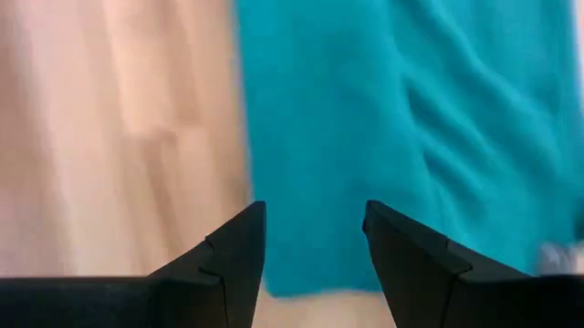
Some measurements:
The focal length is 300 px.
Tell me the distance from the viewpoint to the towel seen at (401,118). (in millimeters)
160 millimeters.
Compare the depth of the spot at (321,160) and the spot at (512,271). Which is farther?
The spot at (321,160).
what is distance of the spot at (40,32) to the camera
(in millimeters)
169 millimeters.
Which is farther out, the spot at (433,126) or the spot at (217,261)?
The spot at (433,126).
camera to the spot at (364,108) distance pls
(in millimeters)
159 millimeters.
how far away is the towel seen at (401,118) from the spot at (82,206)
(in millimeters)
185 millimeters.
